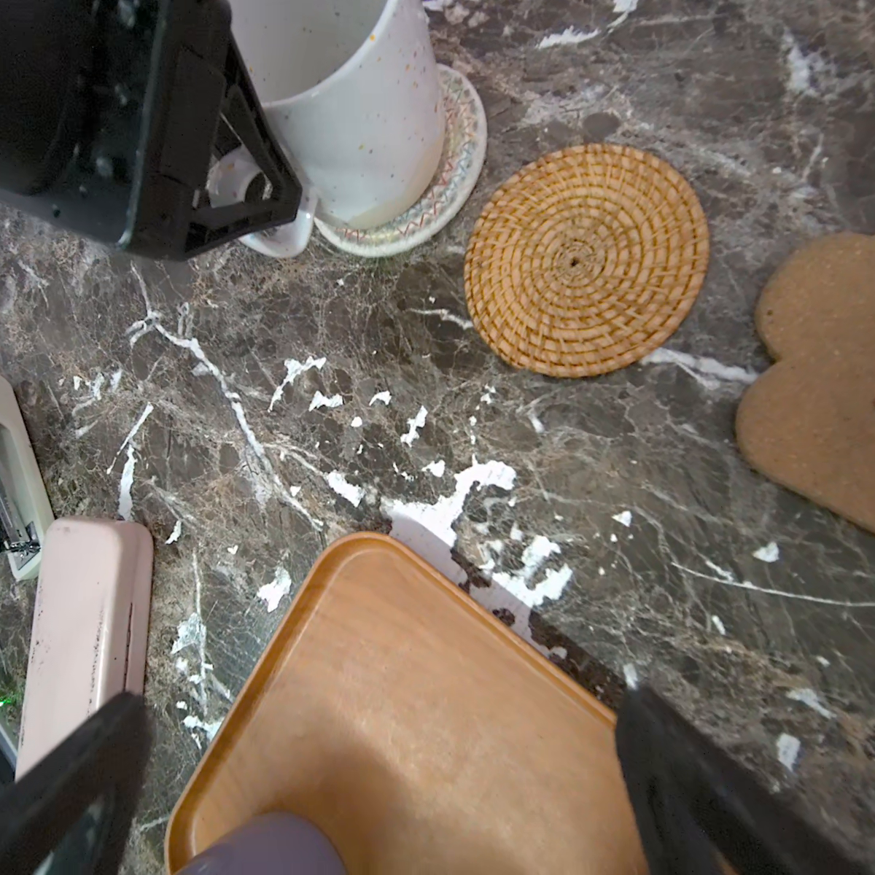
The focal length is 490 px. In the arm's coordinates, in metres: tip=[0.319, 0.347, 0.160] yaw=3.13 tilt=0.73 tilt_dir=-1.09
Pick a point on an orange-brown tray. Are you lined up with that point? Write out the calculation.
Orange-brown tray: at (405, 727)
Going straight down, the gripper lands at: (498, 602)
Offset right in the picture: about -0.045 m
Offset up in the picture: about -0.057 m
Picture right, in the arm's axes = (cos(yaw), sin(yaw)) = (cos(3.13), sin(3.13)) = (-1.000, 0.012)
Picture up, in the arm's axes = (-sin(yaw), cos(yaw)) = (-0.012, -1.000)
Move = offset right * picture right + offset up * picture up = -0.045 * (-1.000, 0.012) + (-0.057) * (-0.012, -1.000) = (0.046, 0.056) m
New position = tip + move = (0.319, 0.347) + (0.046, 0.056) = (0.365, 0.403) m
Length of the move = sqrt(0.046^2 + 0.056^2) = 0.072 m
Lined up (within 0.02 m)? 0.072 >= 0.02, so no
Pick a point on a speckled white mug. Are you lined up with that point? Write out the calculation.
Speckled white mug: at (376, 59)
Going straight down, the gripper lands at: (498, 602)
Offset right in the picture: about -0.020 m
Offset up in the picture: about 0.189 m
Picture right, in the arm's axes = (cos(yaw), sin(yaw)) = (cos(3.13), sin(3.13)) = (-1.000, 0.012)
Picture up, in the arm's axes = (-sin(yaw), cos(yaw)) = (-0.012, -1.000)
Move = offset right * picture right + offset up * picture up = -0.020 * (-1.000, 0.012) + 0.189 * (-0.012, -1.000) = (0.018, -0.189) m
New position = tip + move = (0.319, 0.347) + (0.018, -0.189) = (0.337, 0.158) m
Length of the move = sqrt(0.018^2 + (-0.189)^2) = 0.190 m
Lined up (within 0.02 m)? 0.190 >= 0.02, so no
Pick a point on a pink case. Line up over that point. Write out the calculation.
Pink case: at (99, 554)
Going straight down, the gripper lands at: (498, 602)
Offset right in the picture: about -0.225 m
Offset up in the picture: about 0.017 m
Picture right, in the arm's axes = (cos(yaw), sin(yaw)) = (cos(3.13), sin(3.13)) = (-1.000, 0.012)
Picture up, in the arm's axes = (-sin(yaw), cos(yaw)) = (-0.012, -1.000)
Move = offset right * picture right + offset up * picture up = -0.225 * (-1.000, 0.012) + 0.017 * (-0.012, -1.000) = (0.225, -0.020) m
New position = tip + move = (0.319, 0.347) + (0.225, -0.020) = (0.544, 0.327) m
Length of the move = sqrt(0.225^2 + (-0.020)^2) = 0.226 m
Lined up before the move (within 0.02 m)? 0.226 >= 0.02, so no
